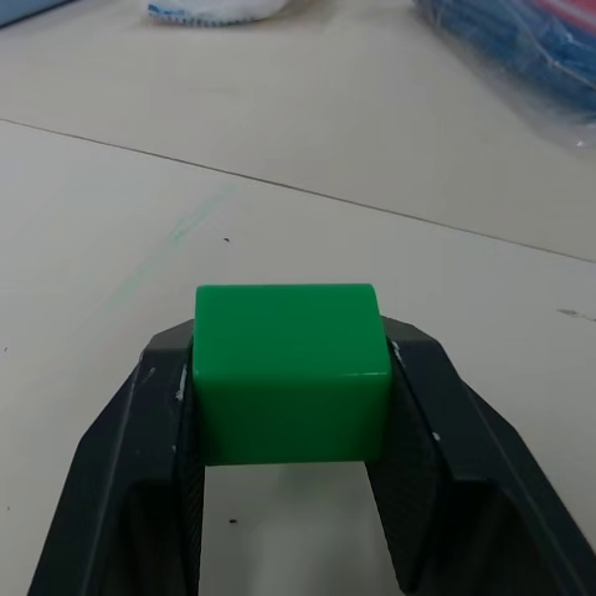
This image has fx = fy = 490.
(1) how wide would u say the green block is
Measure in centimeters.
Solution: 2.8 cm
(2) The green block is how far from the camera (centimeters)?
Solution: 7.0 cm
